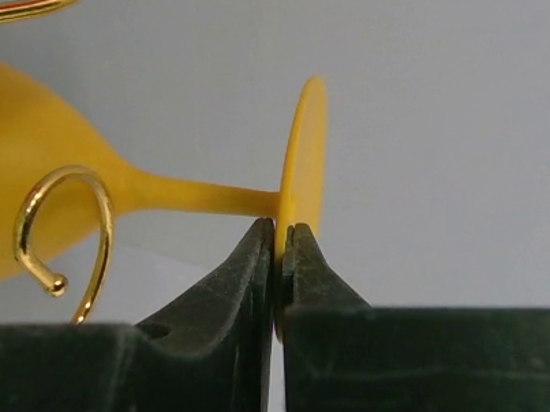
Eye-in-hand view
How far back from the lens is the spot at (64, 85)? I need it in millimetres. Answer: 487 mm
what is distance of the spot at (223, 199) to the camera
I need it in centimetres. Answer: 15.7 cm
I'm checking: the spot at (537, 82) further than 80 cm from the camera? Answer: no
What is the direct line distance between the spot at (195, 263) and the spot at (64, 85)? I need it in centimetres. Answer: 20.9 cm
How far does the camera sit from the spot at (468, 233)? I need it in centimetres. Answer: 42.1 cm
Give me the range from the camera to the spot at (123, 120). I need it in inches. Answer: 19.1 in
